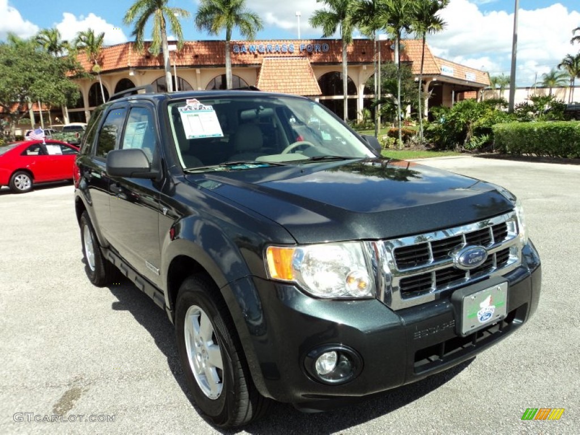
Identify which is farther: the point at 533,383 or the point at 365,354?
the point at 533,383

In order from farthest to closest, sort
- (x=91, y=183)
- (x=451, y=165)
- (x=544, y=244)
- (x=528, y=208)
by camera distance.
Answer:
(x=451, y=165), (x=528, y=208), (x=544, y=244), (x=91, y=183)

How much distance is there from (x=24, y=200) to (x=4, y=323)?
8929 millimetres

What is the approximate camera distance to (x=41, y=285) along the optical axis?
5.12 meters

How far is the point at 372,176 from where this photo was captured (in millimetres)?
2795

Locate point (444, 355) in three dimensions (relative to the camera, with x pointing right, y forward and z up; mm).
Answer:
(758, 2271, -675)

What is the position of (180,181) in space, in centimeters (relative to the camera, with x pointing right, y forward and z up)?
(-67, 286, 22)

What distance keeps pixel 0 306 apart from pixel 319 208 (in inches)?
154

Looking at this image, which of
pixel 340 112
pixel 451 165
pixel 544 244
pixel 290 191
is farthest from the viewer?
pixel 340 112

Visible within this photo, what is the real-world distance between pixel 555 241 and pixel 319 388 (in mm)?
5221

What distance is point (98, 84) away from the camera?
136 ft

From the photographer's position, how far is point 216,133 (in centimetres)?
331

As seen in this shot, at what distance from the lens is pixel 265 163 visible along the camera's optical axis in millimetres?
3197

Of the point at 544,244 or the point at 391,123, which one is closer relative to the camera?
the point at 544,244

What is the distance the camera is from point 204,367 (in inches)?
103

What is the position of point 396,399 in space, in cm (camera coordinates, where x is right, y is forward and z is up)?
(63, 275, -108)

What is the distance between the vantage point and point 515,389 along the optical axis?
2811 mm

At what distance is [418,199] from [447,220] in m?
0.19

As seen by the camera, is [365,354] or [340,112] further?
[340,112]

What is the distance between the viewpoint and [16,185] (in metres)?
13.1

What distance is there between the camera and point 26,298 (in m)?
4.75

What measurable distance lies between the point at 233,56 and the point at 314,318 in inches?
1444

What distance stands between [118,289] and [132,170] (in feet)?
7.73
